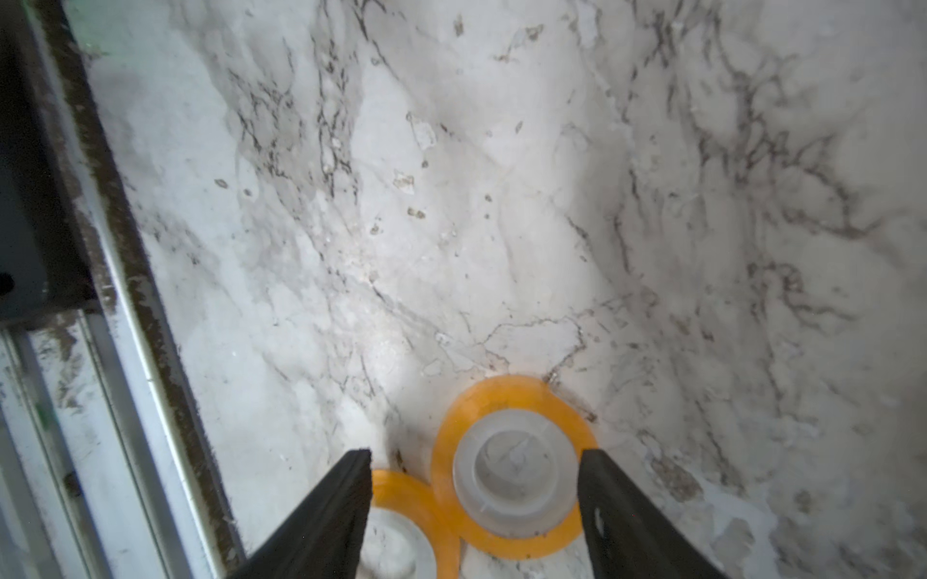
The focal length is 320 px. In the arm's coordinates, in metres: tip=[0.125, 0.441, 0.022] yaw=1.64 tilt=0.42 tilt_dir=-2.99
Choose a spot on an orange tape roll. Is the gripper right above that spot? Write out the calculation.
Orange tape roll: pixel (510, 406)
Where the gripper would land: (468, 457)
Gap right in the picture: about 0.013 m
Gap up in the picture: about 0.016 m
Picture right, in the arm's axes = (cos(yaw), sin(yaw)) = (cos(1.64), sin(1.64)) = (-0.069, 0.998)
Picture up, in the arm's axes = (-sin(yaw), cos(yaw)) = (-0.998, -0.069)
Move = gap right * picture right + gap up * picture up = 0.013 * (-0.069, 0.998) + 0.016 * (-0.998, -0.069) = (-0.017, 0.012) m
New position = tip + move = (0.125, 0.441) + (-0.017, 0.012) = (0.108, 0.453) m
Length of the move = sqrt((-0.017)^2 + 0.012^2) = 0.021 m
Lined up (within 0.02 m)? 0.021 >= 0.02, so no
